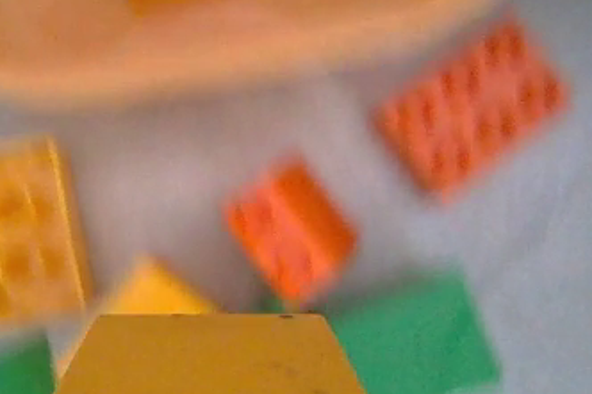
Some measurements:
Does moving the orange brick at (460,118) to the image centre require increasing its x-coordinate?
no
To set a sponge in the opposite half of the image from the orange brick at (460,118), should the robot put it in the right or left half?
left
